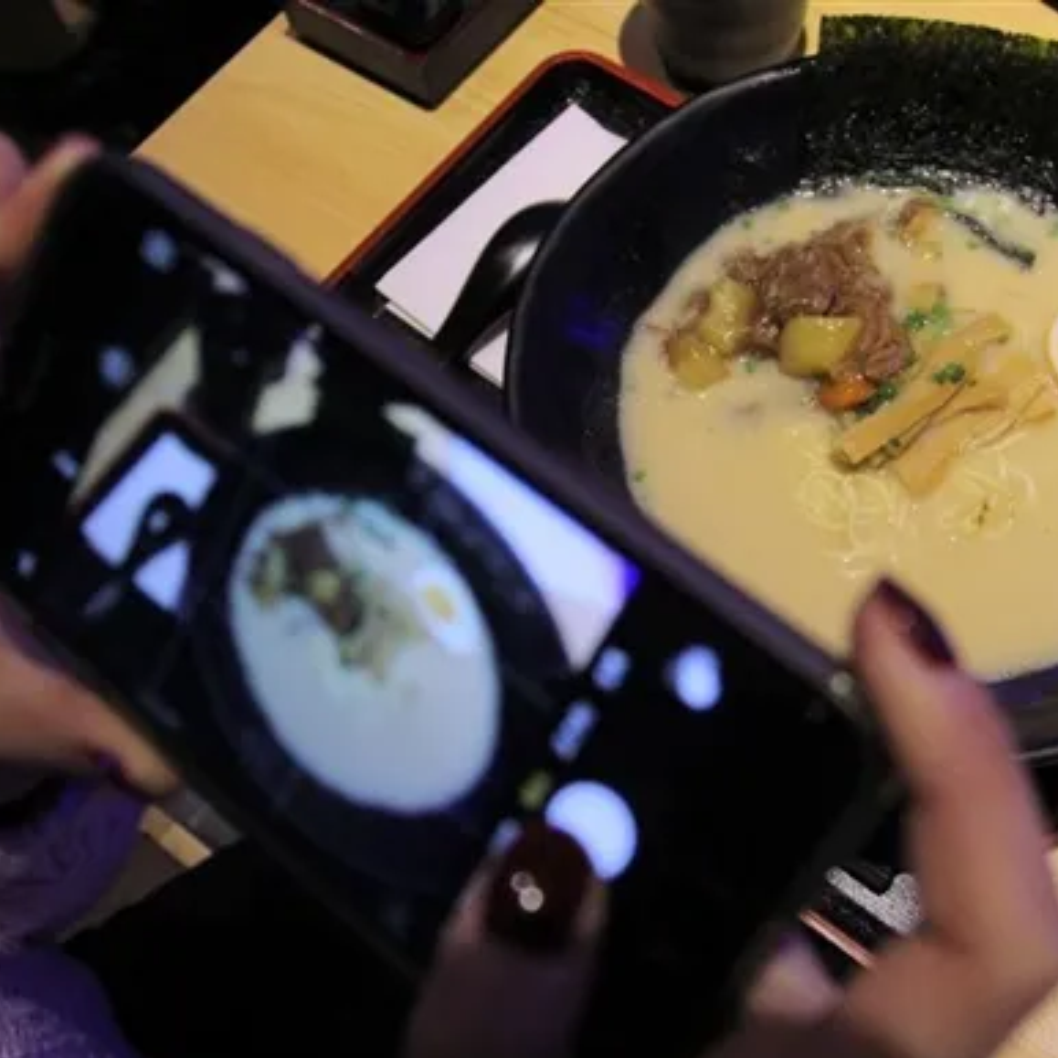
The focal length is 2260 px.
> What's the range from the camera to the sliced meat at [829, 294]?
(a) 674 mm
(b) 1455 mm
a
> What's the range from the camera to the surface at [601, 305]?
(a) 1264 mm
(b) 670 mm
b
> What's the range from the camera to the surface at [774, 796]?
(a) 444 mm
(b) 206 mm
a
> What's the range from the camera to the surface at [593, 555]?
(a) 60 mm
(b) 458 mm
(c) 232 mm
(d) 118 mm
b
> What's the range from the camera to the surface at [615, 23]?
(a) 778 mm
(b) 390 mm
a
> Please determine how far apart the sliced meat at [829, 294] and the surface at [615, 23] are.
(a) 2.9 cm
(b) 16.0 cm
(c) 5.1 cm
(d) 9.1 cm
b
